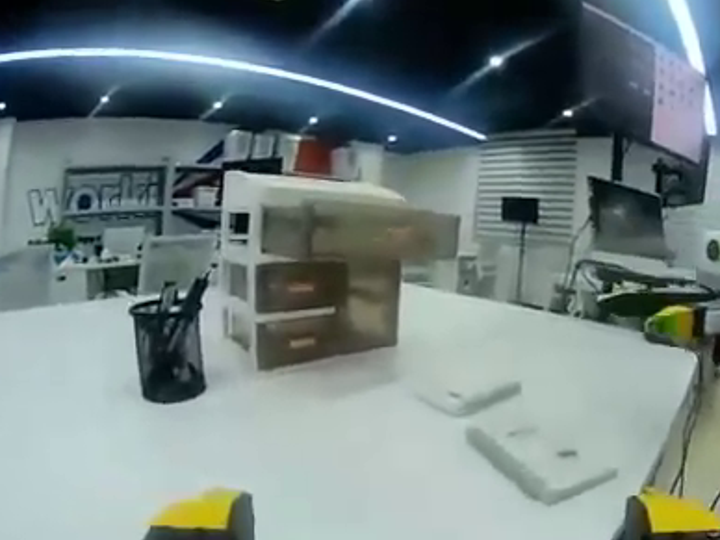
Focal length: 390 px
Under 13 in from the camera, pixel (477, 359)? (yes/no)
No

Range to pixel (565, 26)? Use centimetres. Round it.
Somewhere near 249 cm.

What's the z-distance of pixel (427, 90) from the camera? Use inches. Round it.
I'd say 167 in.

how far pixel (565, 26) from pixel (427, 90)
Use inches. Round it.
Straight line: 77 in.

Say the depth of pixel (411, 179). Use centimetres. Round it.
It's 621 cm away.

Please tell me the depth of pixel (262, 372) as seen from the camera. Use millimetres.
Pixel (262, 372) sits about 482 mm away.

